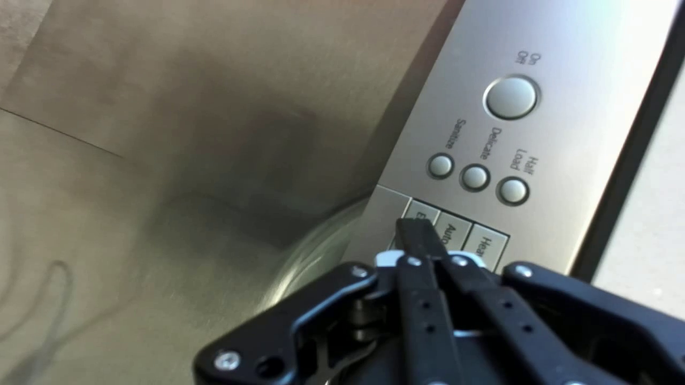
nearer the camera? the Auto key at (421, 210) or point (286, 123) the Auto key at (421, 210)
nearer the camera? point (562, 178) or point (507, 305) point (507, 305)
nearer the camera? point (233, 68) or point (61, 160) point (61, 160)
nearer the camera? point (598, 339) or point (540, 249) point (598, 339)
Give the 3D distance separating point (562, 178) and the Auto key at (421, 210). Use cm. roughly 6.1 cm
